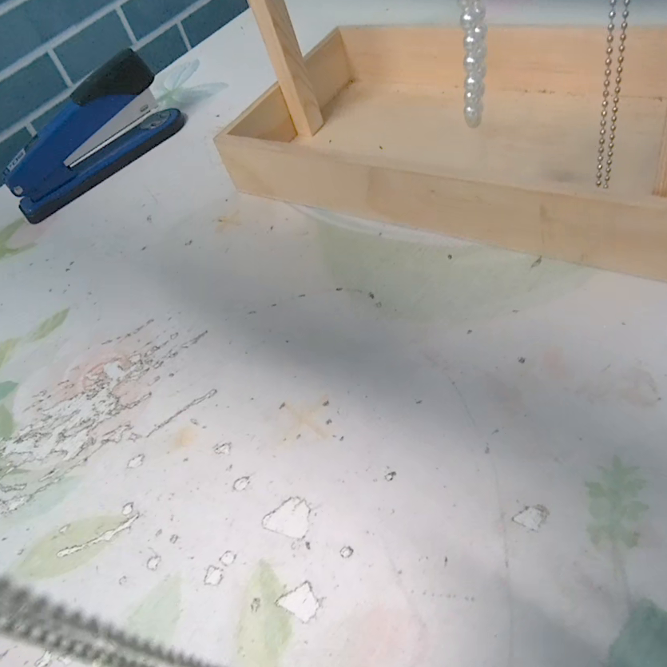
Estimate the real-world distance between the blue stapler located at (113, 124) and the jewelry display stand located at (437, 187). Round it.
around 13 inches

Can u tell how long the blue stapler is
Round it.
around 6 inches

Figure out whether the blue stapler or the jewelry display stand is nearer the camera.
the jewelry display stand

